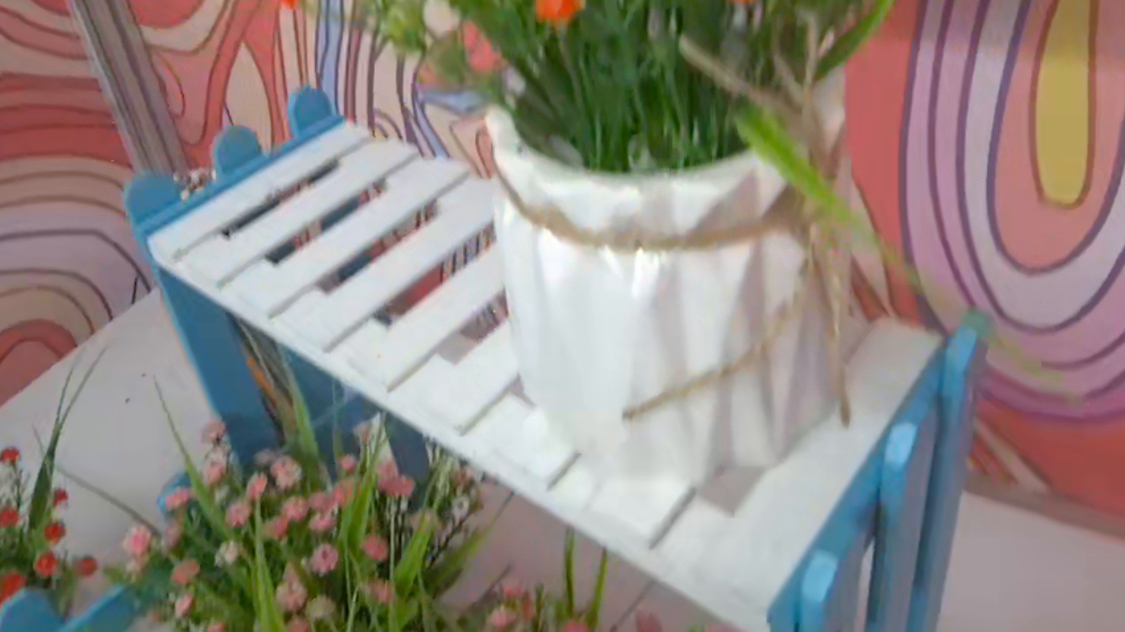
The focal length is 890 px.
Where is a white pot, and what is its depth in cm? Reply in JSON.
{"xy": [631, 321], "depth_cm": 19.6}
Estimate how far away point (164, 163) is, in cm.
85.0
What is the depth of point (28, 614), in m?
0.360
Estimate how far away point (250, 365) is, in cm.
43.4
